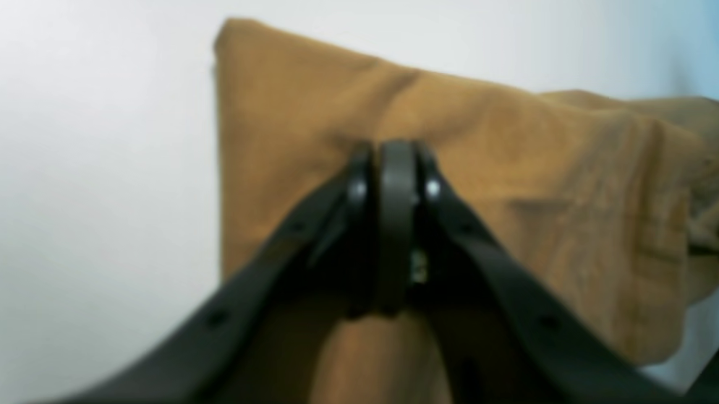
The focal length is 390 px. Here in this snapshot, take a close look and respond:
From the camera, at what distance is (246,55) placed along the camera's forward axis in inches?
4.81

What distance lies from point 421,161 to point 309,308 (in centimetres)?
4.7

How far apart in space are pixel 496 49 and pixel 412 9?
0.050 metres

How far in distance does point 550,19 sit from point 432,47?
9.7 cm

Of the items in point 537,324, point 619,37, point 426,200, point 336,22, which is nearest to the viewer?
point 537,324

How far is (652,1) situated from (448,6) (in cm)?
23.4

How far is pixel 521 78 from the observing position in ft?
0.616

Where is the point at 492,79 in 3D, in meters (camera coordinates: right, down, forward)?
(0.061, -0.056, 0.176)

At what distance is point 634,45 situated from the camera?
260 mm

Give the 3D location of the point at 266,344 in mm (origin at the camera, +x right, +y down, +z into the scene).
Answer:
(-16, 24, 69)

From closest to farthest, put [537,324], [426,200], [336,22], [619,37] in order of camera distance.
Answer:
[537,324], [426,200], [336,22], [619,37]

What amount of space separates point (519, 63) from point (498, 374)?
166 millimetres

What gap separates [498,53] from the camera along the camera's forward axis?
0.591ft

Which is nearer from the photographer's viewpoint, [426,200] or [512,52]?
[426,200]

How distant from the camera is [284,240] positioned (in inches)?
3.38

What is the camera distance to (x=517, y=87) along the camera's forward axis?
0.185 metres

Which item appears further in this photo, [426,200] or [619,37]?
[619,37]

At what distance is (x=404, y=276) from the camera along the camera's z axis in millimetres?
98

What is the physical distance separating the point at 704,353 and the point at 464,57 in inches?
11.91

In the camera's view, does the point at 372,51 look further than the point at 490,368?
Yes

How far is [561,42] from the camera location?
0.691ft

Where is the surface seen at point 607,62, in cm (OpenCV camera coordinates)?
(15.7, -8.9, 23.7)

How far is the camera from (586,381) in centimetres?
5.1
